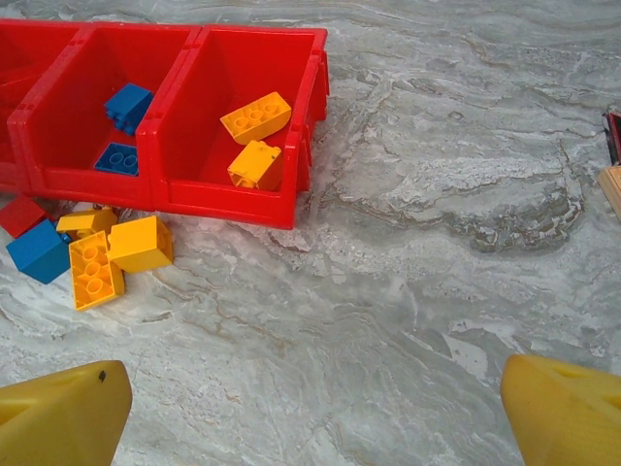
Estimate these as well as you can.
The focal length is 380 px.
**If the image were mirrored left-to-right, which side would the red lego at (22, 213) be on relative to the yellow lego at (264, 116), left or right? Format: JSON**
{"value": "right"}

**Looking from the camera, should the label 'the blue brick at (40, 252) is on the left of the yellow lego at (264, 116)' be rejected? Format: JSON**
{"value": "no"}

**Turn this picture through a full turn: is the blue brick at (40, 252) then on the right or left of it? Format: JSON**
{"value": "left"}

